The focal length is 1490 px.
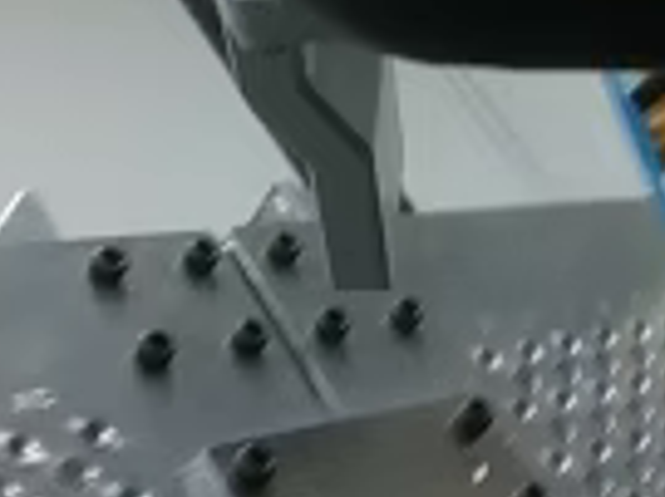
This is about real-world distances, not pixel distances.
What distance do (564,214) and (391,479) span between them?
178 mm

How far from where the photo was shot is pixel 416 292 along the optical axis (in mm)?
473

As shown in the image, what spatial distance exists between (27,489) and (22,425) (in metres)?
0.02

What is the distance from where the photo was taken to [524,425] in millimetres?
452

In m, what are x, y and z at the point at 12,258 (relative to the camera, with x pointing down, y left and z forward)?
(0.002, 0.081, 0.402)

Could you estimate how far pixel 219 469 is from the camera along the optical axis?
14.78 inches

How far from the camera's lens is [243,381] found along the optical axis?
0.41 meters

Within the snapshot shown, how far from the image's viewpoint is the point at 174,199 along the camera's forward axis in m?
0.53

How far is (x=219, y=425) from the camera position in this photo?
394mm

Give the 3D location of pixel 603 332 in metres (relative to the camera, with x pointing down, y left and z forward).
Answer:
(0.029, -0.093, 0.509)

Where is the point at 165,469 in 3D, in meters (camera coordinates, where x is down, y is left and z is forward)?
(0.054, 0.040, 0.376)

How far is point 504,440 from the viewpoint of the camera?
437 mm

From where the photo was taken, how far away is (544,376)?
47.4 cm

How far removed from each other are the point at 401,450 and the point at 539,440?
58 millimetres

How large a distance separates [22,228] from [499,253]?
162mm

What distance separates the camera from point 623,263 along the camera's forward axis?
545 millimetres
